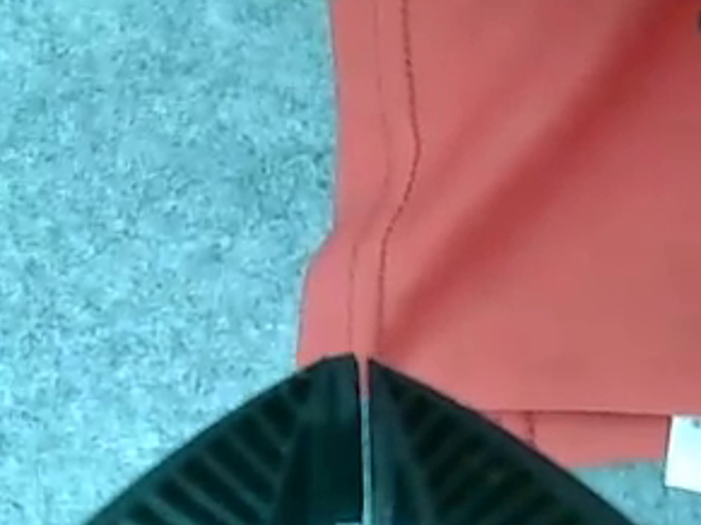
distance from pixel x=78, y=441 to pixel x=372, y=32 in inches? 4.9 in
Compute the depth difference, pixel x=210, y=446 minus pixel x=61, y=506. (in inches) -6.3 in
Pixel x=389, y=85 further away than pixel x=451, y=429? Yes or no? yes
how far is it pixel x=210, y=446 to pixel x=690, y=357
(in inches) 4.5 in
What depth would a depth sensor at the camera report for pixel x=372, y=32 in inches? 8.2 in
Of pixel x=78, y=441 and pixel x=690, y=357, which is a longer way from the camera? pixel x=78, y=441
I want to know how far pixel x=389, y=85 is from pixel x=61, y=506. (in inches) 5.4 in
